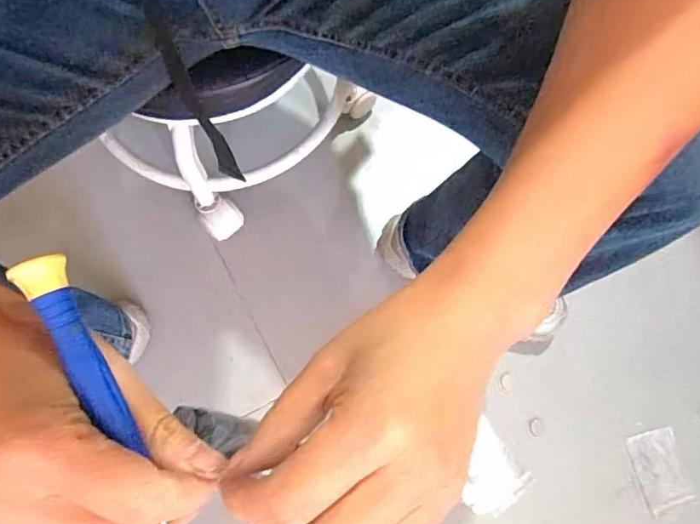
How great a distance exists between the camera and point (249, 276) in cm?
66.5

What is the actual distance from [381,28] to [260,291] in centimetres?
38.7

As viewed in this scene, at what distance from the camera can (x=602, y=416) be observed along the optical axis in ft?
2.213

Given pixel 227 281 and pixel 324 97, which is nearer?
pixel 227 281

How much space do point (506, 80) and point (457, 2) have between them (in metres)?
0.057

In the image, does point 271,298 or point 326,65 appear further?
point 271,298

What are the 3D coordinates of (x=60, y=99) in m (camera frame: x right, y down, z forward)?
(-0.196, -0.109, 0.346)

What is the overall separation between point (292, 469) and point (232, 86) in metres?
0.413

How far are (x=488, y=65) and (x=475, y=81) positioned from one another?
0.011 meters

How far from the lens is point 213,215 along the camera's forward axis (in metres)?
0.639

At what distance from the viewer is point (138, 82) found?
395 millimetres

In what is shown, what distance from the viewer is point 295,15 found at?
39.2 cm

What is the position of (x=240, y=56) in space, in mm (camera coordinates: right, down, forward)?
(-101, -184, 476)

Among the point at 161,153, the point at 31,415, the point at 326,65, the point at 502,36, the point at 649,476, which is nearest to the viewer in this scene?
the point at 31,415

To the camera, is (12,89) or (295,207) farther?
(295,207)

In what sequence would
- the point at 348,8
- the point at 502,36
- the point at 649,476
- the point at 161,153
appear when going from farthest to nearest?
1. the point at 161,153
2. the point at 649,476
3. the point at 348,8
4. the point at 502,36

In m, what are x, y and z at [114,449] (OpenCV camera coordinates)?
(-0.074, 0.059, 0.153)

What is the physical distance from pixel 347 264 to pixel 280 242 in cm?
9.5

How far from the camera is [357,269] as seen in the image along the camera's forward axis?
2.230ft

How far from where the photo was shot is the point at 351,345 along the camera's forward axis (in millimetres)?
178

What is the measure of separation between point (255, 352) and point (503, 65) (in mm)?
448

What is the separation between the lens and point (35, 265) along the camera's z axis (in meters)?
0.160

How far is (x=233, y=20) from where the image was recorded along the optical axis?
394 millimetres
